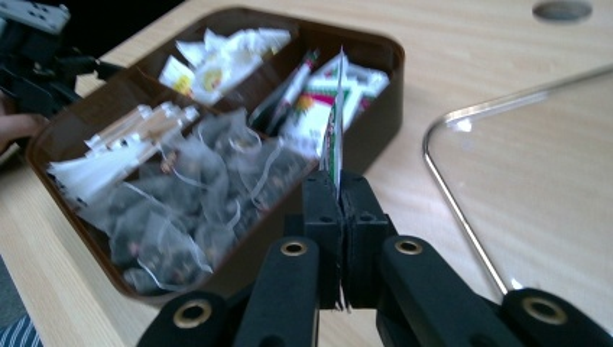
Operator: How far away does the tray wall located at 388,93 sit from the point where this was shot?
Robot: 8.7 in
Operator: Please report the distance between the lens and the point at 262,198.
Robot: 7.9 in
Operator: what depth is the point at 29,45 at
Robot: 11.7 in
